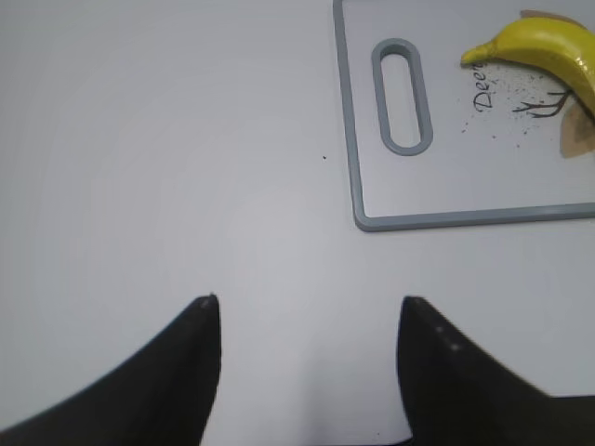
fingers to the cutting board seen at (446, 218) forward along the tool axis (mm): 211
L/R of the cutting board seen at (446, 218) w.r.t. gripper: right
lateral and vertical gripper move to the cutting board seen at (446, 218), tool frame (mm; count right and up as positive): [104, -51]
